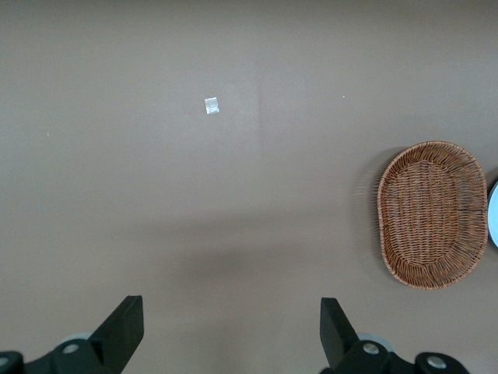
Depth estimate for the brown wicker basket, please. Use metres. 0.625 m
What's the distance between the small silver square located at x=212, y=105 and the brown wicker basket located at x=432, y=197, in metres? 0.488 m
